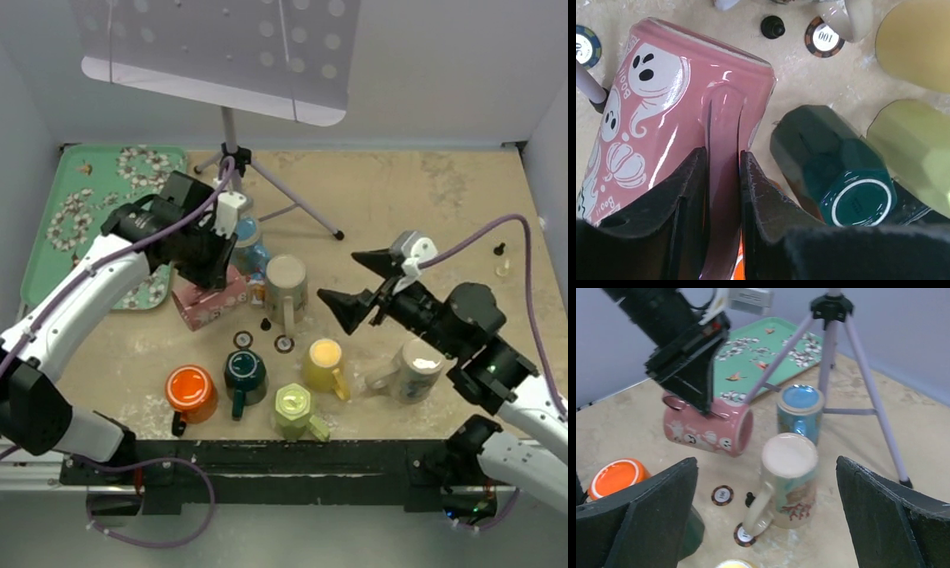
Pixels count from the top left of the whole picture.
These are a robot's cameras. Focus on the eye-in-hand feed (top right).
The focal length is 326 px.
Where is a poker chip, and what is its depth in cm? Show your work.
Location: (824, 38)
Opposite edges: (807, 28), (836, 54)
Apparent size = sqrt((836 - 807)**2 + (54 - 28)**2) = 39 px
Physical size ~ 3.9 cm
Distance = focal length * physical size / apparent size = 326 * 3.9 / 39 = 32.6 cm
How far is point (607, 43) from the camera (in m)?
0.28
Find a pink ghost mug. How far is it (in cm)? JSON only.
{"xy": [657, 107], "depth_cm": 14.8}
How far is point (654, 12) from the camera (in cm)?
28.0
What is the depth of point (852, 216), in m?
0.24
